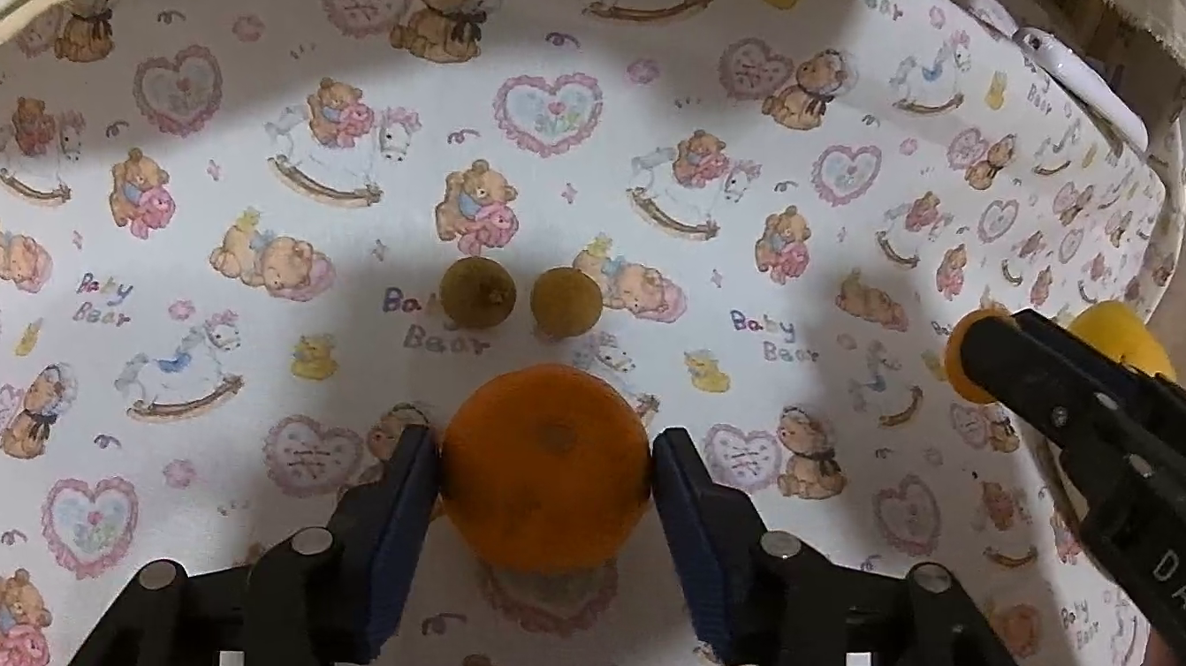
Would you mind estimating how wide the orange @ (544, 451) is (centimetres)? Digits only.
4.4

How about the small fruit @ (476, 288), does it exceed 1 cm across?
yep

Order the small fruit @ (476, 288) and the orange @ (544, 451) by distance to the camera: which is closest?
orange

